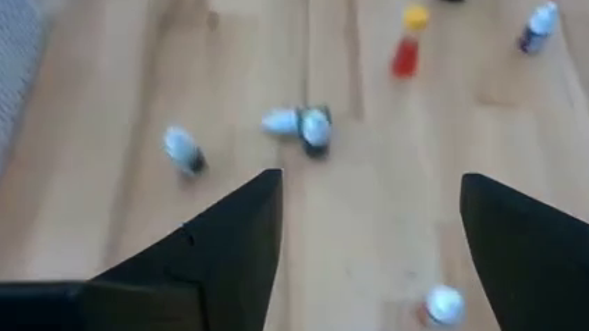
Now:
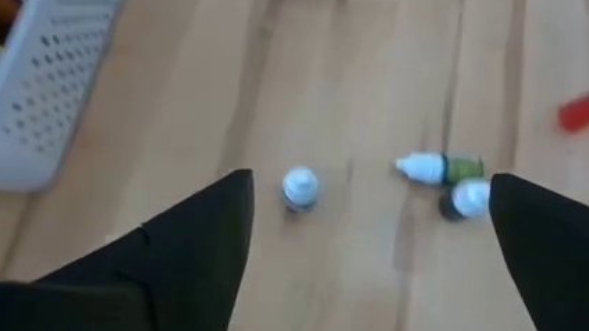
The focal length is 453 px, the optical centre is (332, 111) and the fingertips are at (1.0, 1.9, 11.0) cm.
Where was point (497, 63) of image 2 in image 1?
[340, 44]
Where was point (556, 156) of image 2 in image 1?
[394, 97]
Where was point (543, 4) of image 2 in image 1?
out of view
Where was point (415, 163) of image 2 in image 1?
[276, 120]
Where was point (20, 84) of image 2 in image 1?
out of view
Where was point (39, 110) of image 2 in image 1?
out of view
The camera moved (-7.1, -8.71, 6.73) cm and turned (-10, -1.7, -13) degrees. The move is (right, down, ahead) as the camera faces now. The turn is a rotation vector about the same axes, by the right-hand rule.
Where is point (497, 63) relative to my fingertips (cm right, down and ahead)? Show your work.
Match in image 1: (340, 44)
Lens distortion: small
Without the rotation = (340, 44) rotated by (10, 1.7, 13) degrees = (379, -34)
Parallax in x = 379 - 497 = -118 px
Pixels from centre = 379 - 332 = 47 px
Depth = (focal length × move right - pixels from centre × move ahead) / parallax = (453 × (-7.1) - 47 × 6.73) / (-118) = (-3216.3 - 316.31) / (-118) = -3532.61 / (-118) = 29.9 cm
Right of the camera = (x - centre x) × depth / focal length = (497 - 332) × 29.9 / 453 = 10.9 cm
Down from the camera = (y - centre y) × depth / focal length = (63 - 111) × 29.9 / 453 = -3.2 cm
From the fingertips = (right, down, depth) - fingertips = (10.9, -3.2, 29.9) - (1.0, 1.9, 11.0) = (9.9, -5.1, 18.9) cm
Between the fingers? no
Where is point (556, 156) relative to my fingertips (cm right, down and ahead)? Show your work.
Match in image 1: (394, 97)
Lens distortion: small
Without the rotation = (394, 97) rotated by (10, 1.7, 13) degrees = (420, 33)
Parallax in x = 420 - 556 = -136 px
Pixels from centre = 420 - 332 = 88 px
Depth = (focal length × move right - pixels from centre × move ahead) / parallax = (453 × (-7.1) - 88 × 6.73) / (-136) = (-3216.3 - 592.24) / (-136) = -3808.54 / (-136) = 28.0 cm
Right of the camera ≈ 14.0 cm
Down from the camera ≈ 2.8 cm
From the fingertips = (right, down, depth) - fingertips = (14.0, 2.8, 28.0) - (1.0, 1.9, 11.0) = (13.0, 0.9, 17.0) cm
Between the fingers? no
